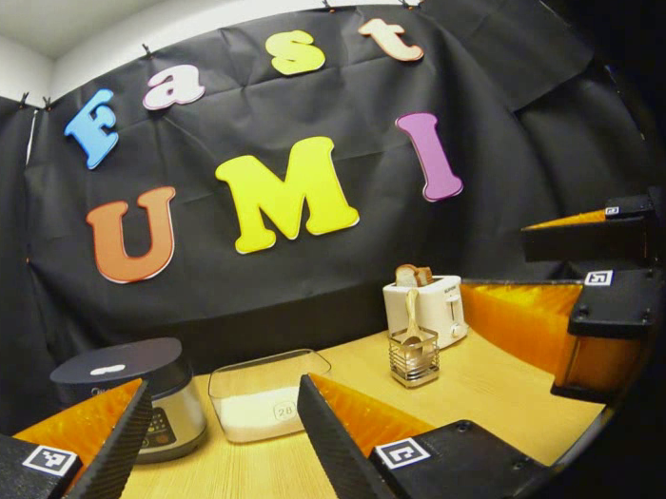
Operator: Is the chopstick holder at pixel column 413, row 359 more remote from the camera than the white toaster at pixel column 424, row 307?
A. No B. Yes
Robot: A
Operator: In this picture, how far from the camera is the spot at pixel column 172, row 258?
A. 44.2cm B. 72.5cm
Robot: B
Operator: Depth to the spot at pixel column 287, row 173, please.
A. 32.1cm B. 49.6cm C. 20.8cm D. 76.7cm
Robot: D
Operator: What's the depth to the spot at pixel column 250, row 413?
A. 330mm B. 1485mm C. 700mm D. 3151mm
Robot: A
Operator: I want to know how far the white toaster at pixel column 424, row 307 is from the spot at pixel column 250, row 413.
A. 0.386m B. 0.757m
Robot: A
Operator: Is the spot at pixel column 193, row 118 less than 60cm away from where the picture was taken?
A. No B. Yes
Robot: A
